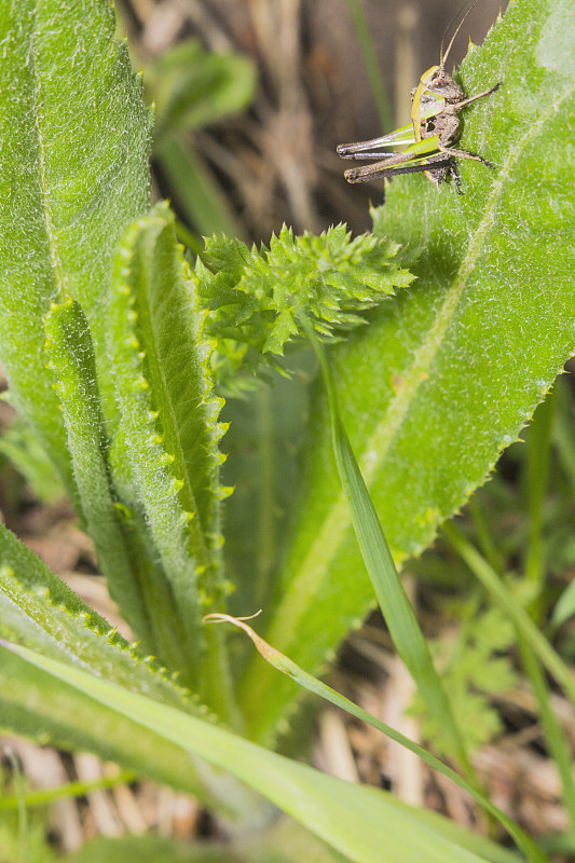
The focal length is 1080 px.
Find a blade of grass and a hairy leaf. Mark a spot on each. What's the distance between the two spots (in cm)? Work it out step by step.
Blade of grass: at (387, 573), depth ≈ 14.9 cm
Hairy leaf: at (94, 455), depth ≈ 15.2 cm
Offset across the image ≈ 4.4 cm
Depth offset = 15.2 - 14.9 = 0.3 cm
Straight-line distance = √(offset across the image² + depth offset²) = √(4.4² + 0.3²) = 4.4 cm
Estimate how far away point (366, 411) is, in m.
0.18
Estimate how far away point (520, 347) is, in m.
0.15
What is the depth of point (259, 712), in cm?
20.0
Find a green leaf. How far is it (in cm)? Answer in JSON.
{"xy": [169, 429], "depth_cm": 14.4}
